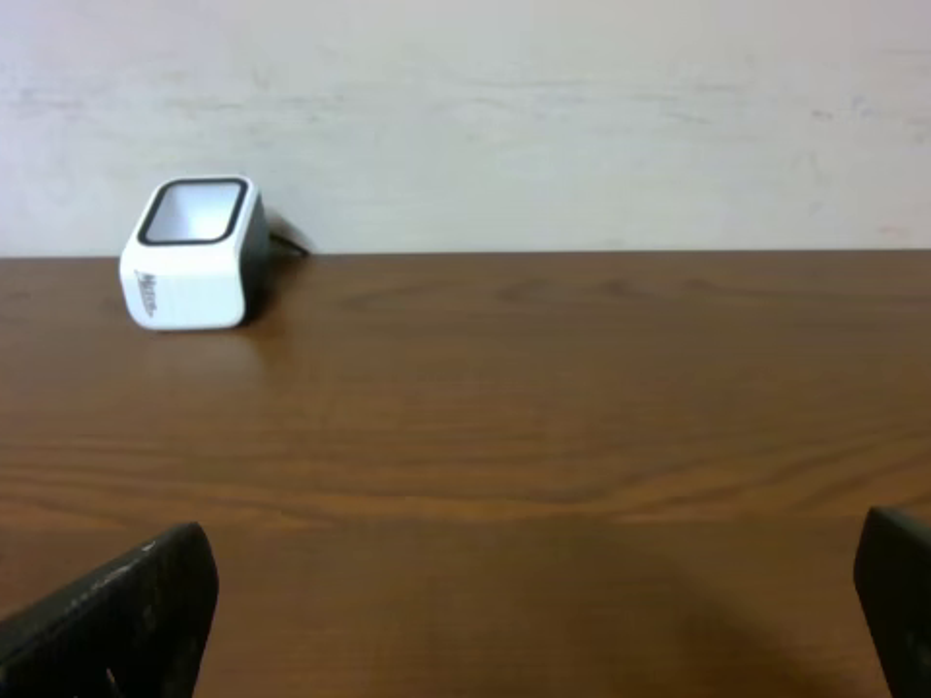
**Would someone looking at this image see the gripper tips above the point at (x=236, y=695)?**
Yes.

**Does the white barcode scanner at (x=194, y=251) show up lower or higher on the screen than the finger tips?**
Higher.

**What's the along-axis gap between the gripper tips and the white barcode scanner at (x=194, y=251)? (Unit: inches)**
Roughly 14.7 inches.

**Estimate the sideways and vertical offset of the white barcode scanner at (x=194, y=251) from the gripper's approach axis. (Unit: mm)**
244 millimetres left, 56 millimetres down.

